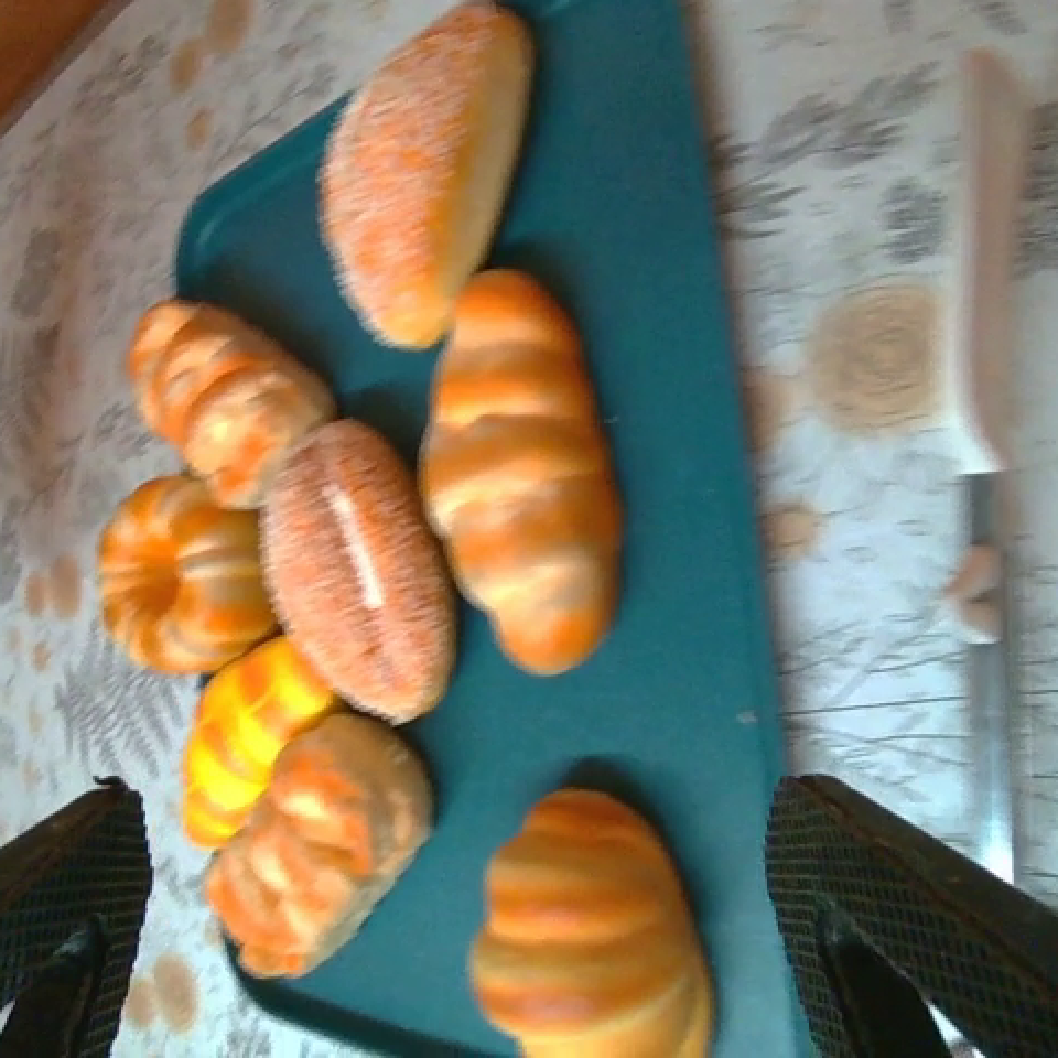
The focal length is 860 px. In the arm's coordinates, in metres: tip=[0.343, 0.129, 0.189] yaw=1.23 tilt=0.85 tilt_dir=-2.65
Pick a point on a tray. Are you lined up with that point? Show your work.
Tray: at (660, 441)
Going straight down, the gripper lands at: (881, 680)
Gap right in the image ≈ -0.059 m
Gap up in the image ≈ 0.071 m
Image right, in the arm's axes = (cos(yaw), sin(yaw)) = (cos(1.23), sin(1.23)) = (0.334, 0.942)
Image up, in the arm's axes = (-sin(yaw), cos(yaw)) = (-0.942, 0.334)
Move = gap right · image right + gap up · image up = -0.059 · (0.334, 0.942) + 0.071 · (-0.942, 0.334) = (-0.087, -0.032) m
Target = tip + move = (0.343, 0.129) + (-0.087, -0.032) = (0.256, 0.097) m
Distance to move = √((-0.087)² + (-0.032)²) = 0.093 m
Lined up (within 0.02 m)? 0.093 ≥ 0.02, so no
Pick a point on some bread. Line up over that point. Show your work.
Bread: at (362, 563)
Going straight down, the gripper lands at: (881, 680)
Gap right in the image ≈ -0.144 m
Gap up in the image ≈ 0.036 m
Image right, in the arm's axes = (cos(yaw), sin(yaw)) = (cos(1.23), sin(1.23)) = (0.334, 0.942)
Image up, in the arm's axes = (-sin(yaw), cos(yaw)) = (-0.942, 0.334)
Move = gap right · image right + gap up · image up = -0.144 · (0.334, 0.942) + 0.036 · (-0.942, 0.334) = (-0.082, -0.124) m
Target = tip + move = (0.343, 0.129) + (-0.082, -0.124) = (0.261, 0.005) m
Distance to move = √((-0.082)² + (-0.124)²) = 0.149 m
Already lined up (within 0.02 m)? 0.149 ≥ 0.02, so no
